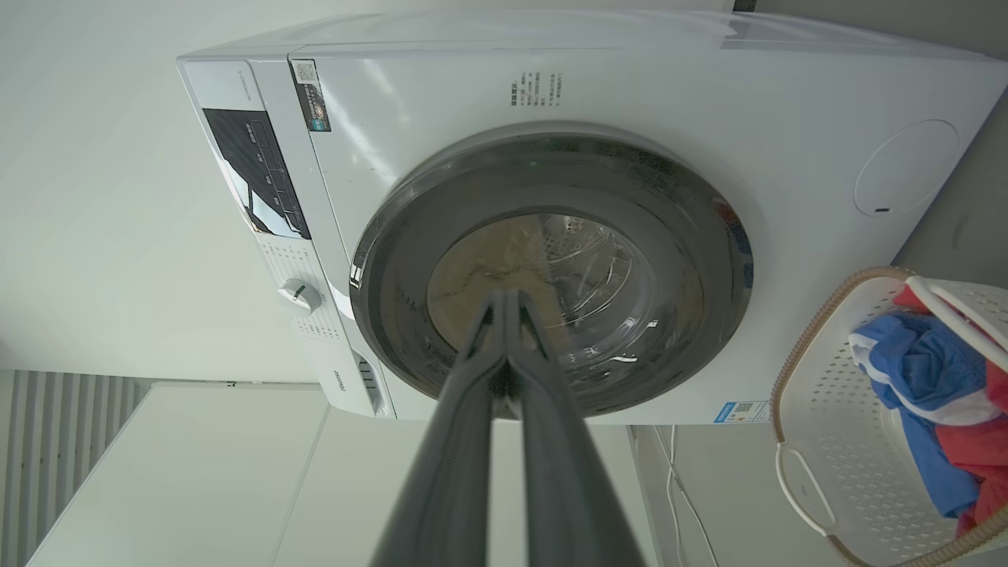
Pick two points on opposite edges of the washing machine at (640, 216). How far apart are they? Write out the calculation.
True size: about 80.3 cm
Endpoints: (241, 214), (918, 219)
Size in pixels = sqrt((918 - 241)^2 + (219 - 214)^2) = 677 px
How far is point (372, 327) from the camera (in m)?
0.506
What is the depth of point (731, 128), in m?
0.377
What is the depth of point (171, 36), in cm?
83.0
